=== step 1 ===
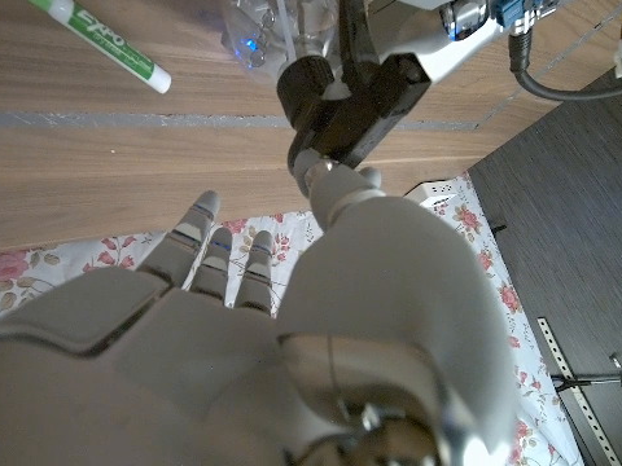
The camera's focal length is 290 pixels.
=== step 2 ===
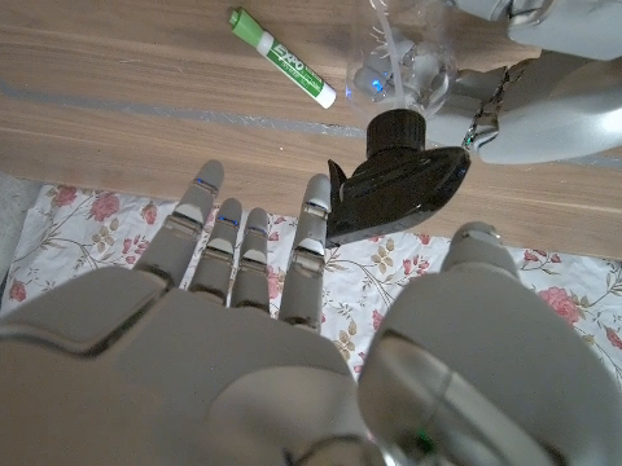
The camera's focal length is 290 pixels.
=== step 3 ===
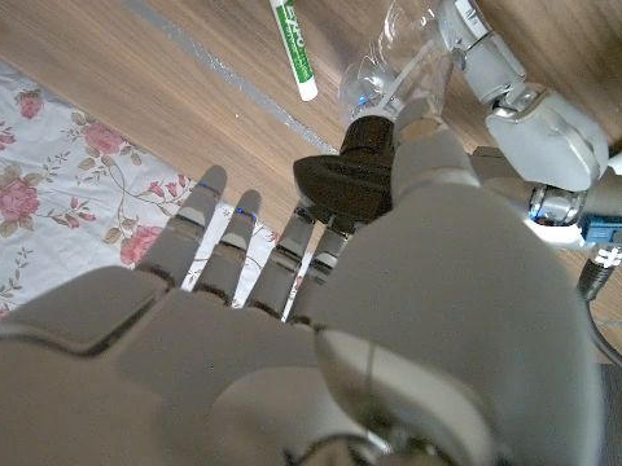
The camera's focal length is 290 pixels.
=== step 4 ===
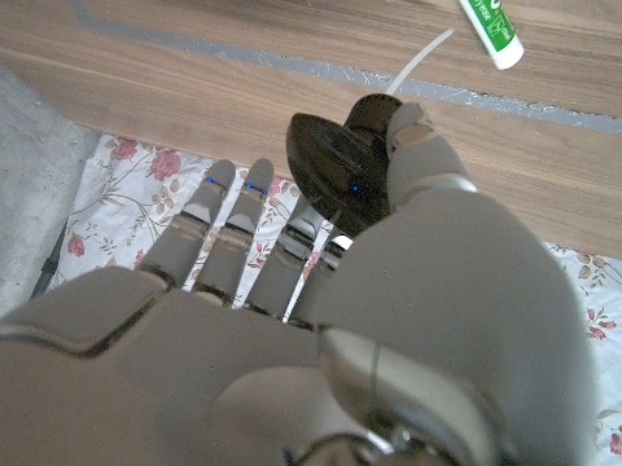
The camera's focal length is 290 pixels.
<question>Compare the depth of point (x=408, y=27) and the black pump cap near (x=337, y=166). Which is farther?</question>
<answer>point (x=408, y=27)</answer>
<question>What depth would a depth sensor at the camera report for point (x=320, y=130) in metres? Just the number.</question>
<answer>0.126</answer>
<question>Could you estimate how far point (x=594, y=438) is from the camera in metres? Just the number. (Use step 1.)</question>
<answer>1.739</answer>
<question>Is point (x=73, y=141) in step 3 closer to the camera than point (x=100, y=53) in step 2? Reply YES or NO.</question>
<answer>NO.</answer>
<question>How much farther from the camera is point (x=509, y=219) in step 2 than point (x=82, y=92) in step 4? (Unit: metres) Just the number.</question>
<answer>0.122</answer>
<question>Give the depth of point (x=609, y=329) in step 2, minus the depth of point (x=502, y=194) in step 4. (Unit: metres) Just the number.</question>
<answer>0.179</answer>
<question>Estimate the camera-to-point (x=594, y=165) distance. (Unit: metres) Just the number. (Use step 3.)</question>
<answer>0.179</answer>
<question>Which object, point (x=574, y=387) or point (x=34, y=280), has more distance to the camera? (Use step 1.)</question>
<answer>point (x=574, y=387)</answer>
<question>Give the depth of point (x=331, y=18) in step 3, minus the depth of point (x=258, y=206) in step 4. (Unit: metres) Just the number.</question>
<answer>0.107</answer>
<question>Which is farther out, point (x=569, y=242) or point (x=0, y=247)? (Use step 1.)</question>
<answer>point (x=569, y=242)</answer>
